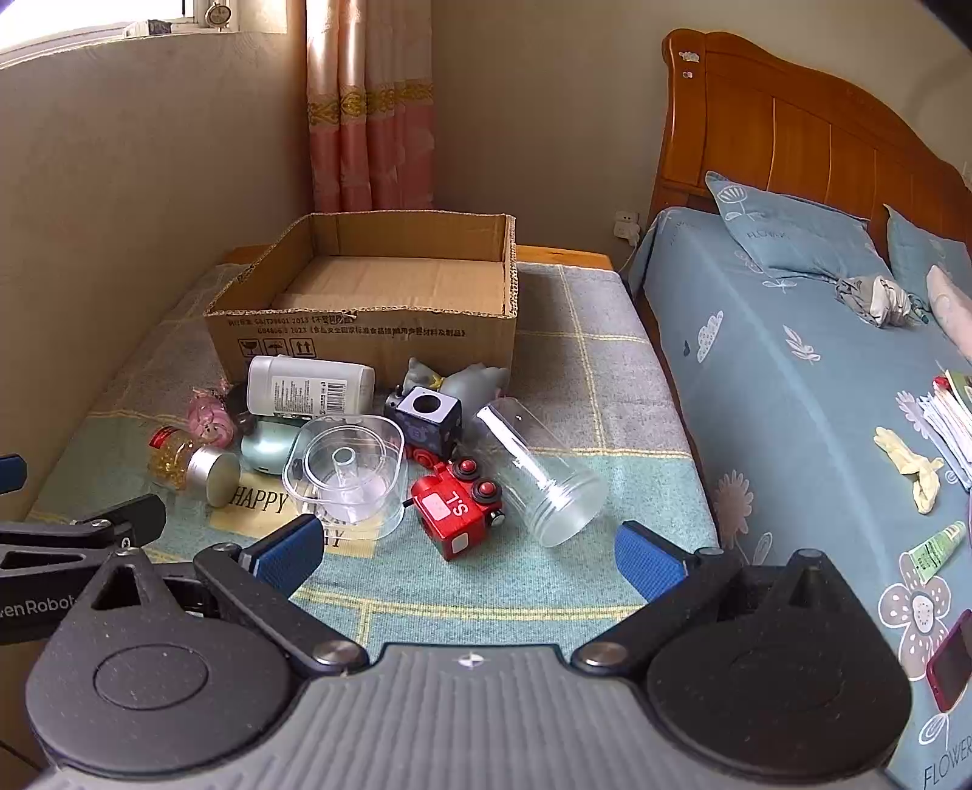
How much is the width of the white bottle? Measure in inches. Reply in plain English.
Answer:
Probably around 1.6 inches.
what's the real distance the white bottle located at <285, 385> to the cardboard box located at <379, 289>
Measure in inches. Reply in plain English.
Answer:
About 8.4 inches.
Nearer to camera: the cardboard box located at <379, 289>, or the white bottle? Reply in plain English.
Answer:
The nearer one is the white bottle.
